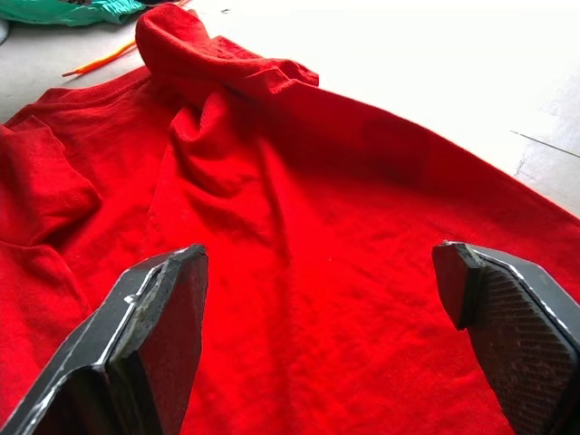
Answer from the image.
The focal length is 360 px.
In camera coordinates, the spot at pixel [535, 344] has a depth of 6 cm.
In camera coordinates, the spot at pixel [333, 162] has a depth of 21 cm.
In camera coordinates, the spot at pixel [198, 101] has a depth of 25 cm.
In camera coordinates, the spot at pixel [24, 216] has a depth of 22 cm.
